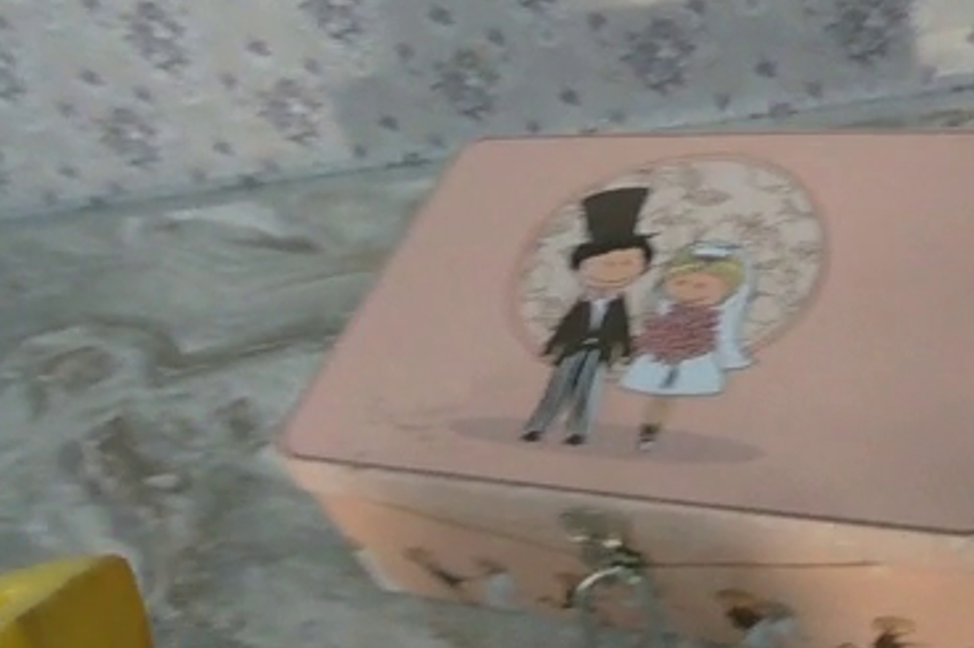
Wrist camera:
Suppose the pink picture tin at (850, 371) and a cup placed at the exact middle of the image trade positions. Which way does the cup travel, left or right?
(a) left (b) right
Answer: (b) right
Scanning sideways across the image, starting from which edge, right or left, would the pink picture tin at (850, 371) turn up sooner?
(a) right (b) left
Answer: (a) right
